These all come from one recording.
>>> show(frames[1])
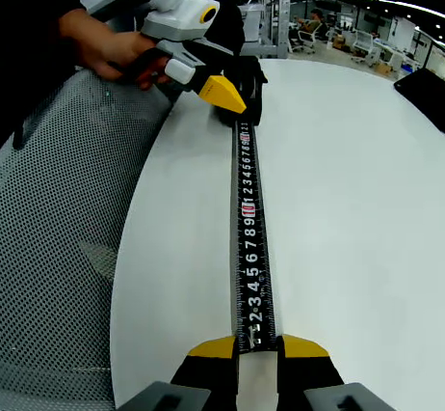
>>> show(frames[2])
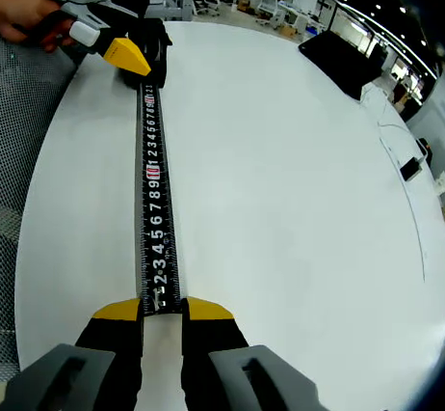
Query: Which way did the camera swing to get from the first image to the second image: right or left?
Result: right
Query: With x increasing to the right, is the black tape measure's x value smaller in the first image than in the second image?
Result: no
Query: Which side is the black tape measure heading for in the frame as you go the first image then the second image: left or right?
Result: left
